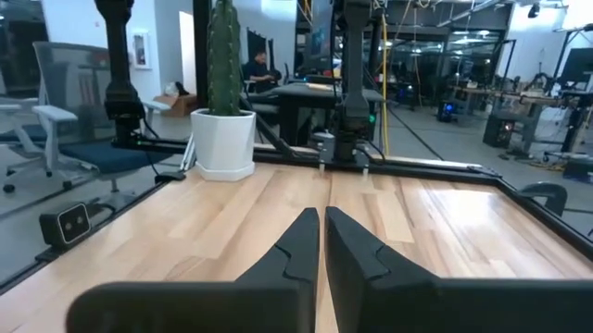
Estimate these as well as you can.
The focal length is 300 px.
### With the gripper opened to 9 cm, will the white pot fit between the fingers?
(A) No
(B) Yes
(A) No

### Depth estimate for the white pot, please.
(A) 60.5 cm
(B) 104.3 cm
(C) 179.7 cm
(A) 60.5 cm

